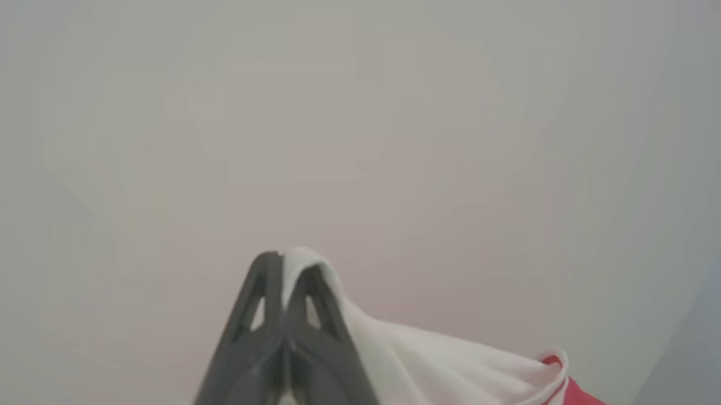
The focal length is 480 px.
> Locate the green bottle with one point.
There isn't a green bottle in this view.
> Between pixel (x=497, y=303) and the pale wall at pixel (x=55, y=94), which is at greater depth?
Pixel (x=497, y=303)
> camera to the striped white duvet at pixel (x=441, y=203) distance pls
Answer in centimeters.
I can't find the striped white duvet in this picture.
